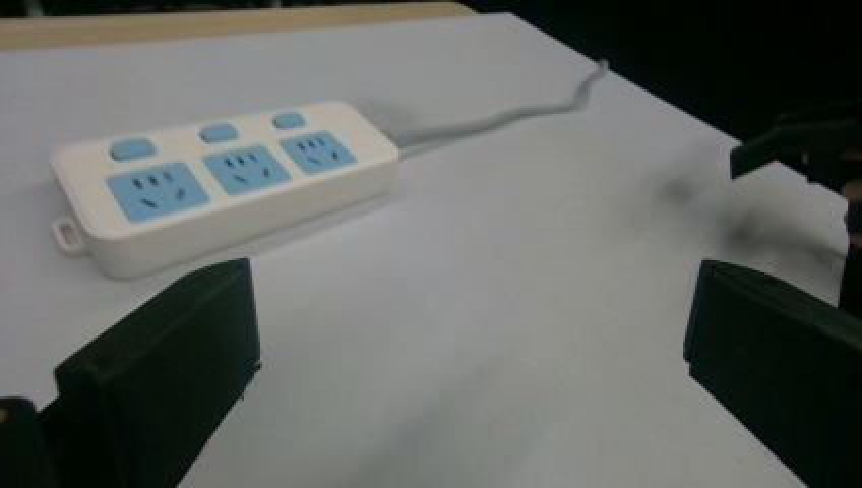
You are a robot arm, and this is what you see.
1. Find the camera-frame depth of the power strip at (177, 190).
20.4 centimeters.
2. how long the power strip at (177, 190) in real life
15.7 centimeters.
